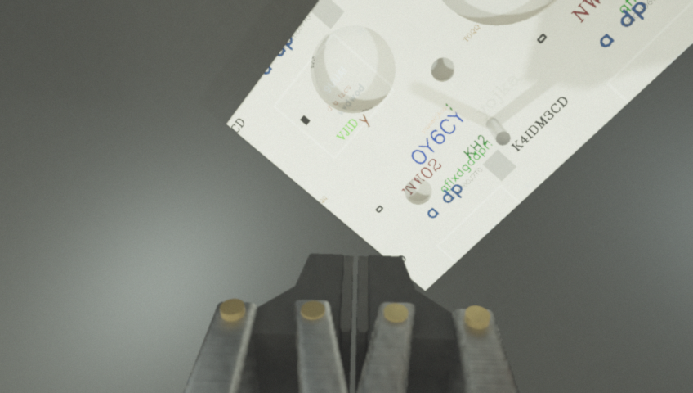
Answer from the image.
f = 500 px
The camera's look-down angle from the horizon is 70 degrees.
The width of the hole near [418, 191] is 1 cm.
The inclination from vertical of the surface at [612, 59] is 90 degrees.
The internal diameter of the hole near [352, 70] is 3 cm.
